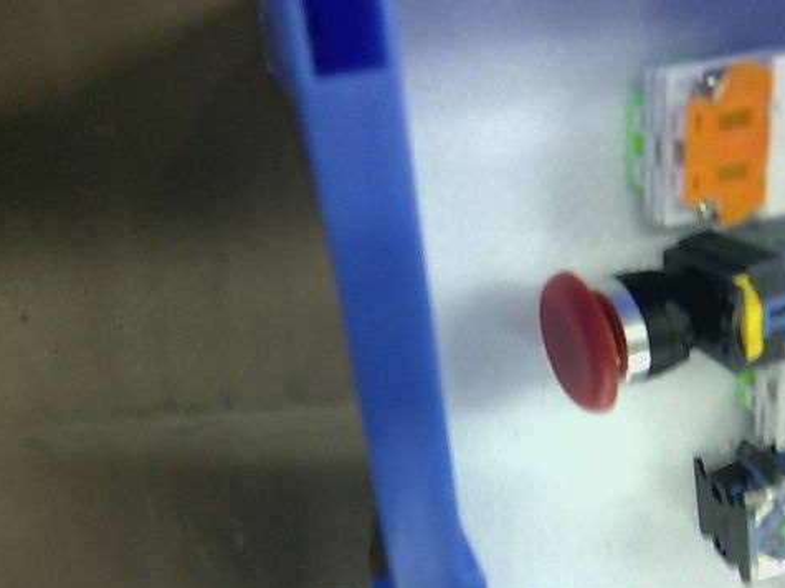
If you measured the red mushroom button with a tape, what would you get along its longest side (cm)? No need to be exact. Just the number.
4

